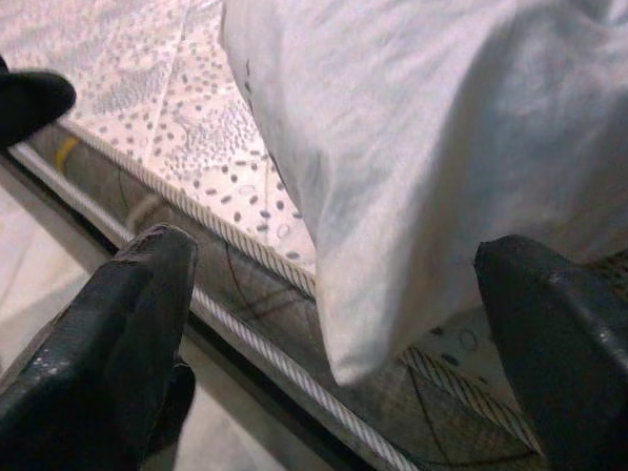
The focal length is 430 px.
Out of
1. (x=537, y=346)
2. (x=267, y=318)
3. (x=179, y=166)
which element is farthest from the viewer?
(x=179, y=166)

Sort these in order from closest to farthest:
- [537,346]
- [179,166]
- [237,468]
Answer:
[537,346] < [179,166] < [237,468]

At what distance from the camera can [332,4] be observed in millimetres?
166

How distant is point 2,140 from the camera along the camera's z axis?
0.548 ft

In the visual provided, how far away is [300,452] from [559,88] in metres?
0.597

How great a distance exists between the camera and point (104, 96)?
0.448 m

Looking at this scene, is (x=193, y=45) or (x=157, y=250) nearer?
(x=157, y=250)

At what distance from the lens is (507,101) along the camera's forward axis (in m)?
0.108

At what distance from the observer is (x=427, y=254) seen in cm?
10.3

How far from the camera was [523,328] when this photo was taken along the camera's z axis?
3.26 inches

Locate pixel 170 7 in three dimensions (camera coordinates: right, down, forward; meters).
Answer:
(-0.199, -0.317, 0.586)

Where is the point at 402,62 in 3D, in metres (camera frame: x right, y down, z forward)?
(0.026, -0.050, 0.124)

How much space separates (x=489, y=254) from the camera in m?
0.094

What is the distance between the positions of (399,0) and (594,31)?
59mm

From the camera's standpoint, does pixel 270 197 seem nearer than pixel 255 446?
Yes

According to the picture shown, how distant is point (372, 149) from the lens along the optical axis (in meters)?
0.114

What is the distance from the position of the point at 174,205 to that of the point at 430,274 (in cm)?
26.0

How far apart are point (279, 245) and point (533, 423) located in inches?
8.17

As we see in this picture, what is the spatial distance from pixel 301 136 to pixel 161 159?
0.247m

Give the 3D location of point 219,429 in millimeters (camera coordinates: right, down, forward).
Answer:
(-139, 285, 632)

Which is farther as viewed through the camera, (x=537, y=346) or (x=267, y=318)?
(x=267, y=318)

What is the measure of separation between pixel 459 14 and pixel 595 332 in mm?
98

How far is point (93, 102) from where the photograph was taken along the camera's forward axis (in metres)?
0.442
